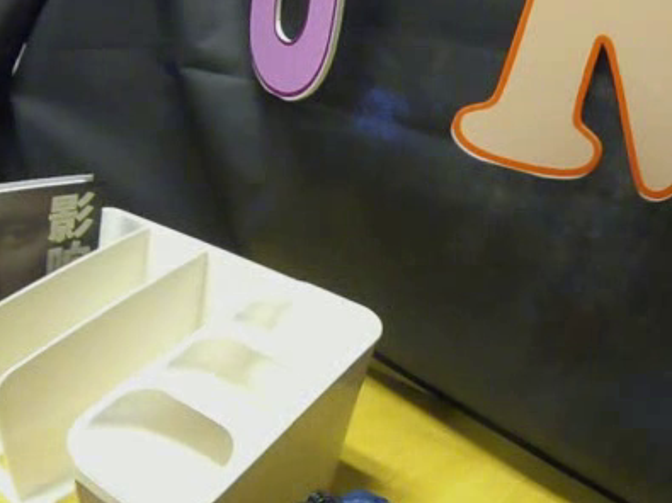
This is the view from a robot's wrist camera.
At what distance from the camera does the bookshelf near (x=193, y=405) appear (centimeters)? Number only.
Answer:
31.3
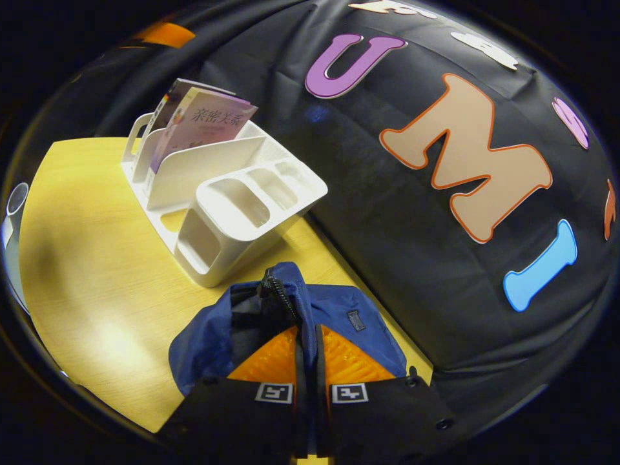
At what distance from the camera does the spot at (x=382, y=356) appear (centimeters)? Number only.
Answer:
31.0
